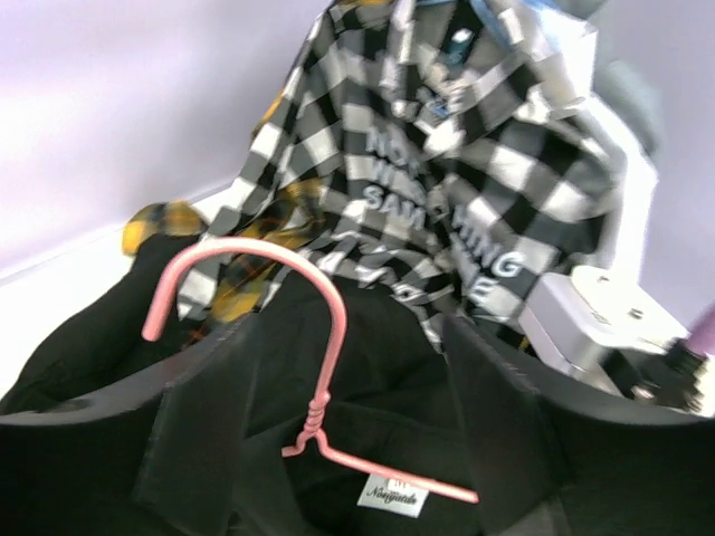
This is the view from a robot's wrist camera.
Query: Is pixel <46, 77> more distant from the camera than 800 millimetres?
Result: No
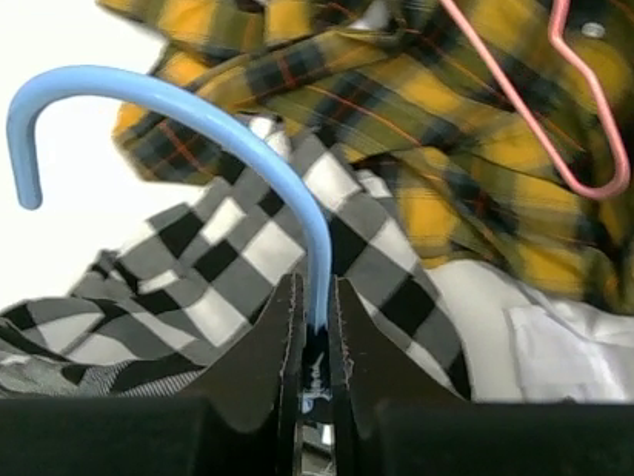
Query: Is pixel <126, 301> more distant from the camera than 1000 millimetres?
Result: No
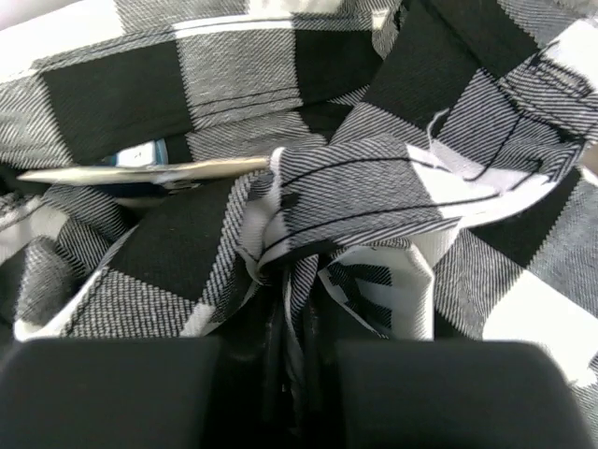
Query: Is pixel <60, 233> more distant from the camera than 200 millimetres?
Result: No
